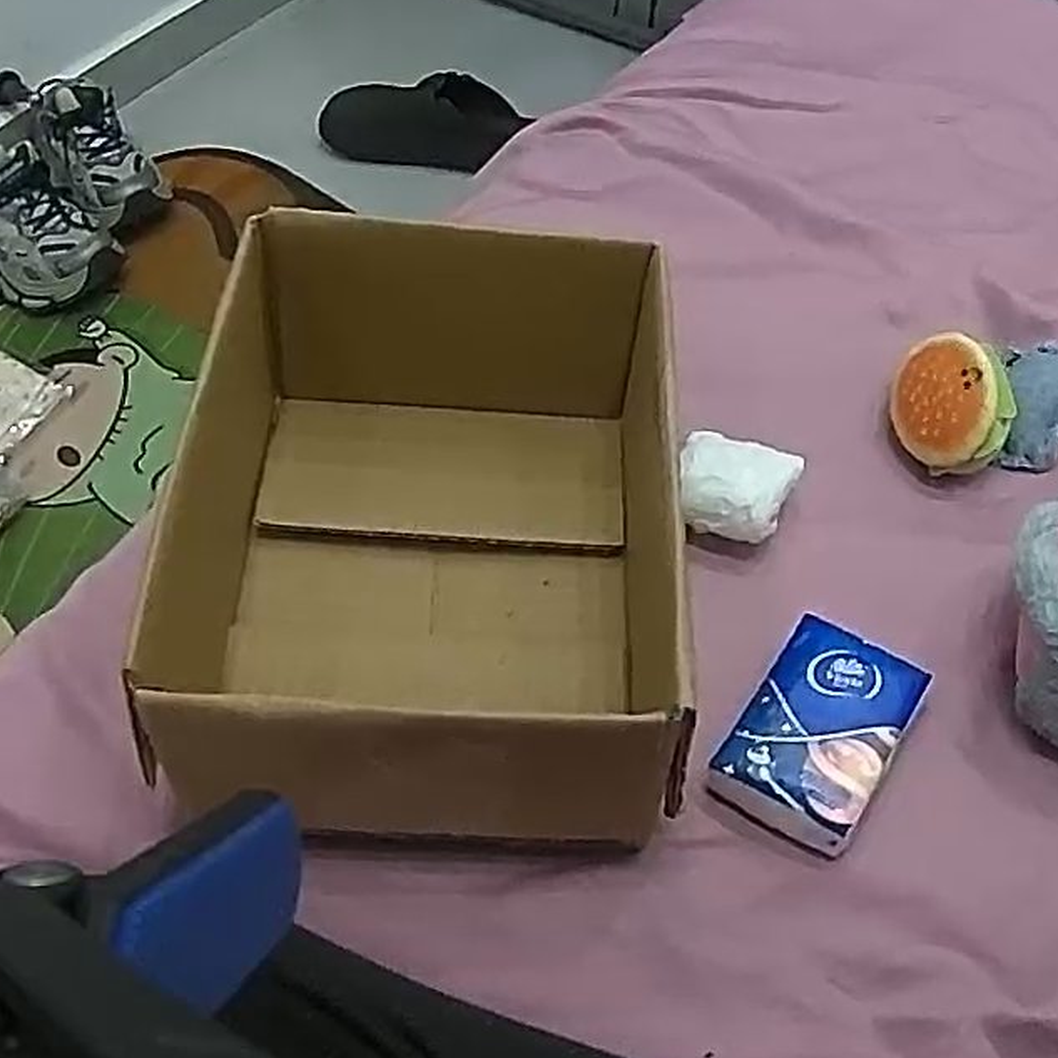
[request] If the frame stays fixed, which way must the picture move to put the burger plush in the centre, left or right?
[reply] left
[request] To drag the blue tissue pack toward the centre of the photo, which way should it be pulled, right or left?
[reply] left
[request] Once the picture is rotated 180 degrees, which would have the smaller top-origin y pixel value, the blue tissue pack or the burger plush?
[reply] the blue tissue pack
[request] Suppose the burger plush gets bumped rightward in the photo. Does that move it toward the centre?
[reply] no
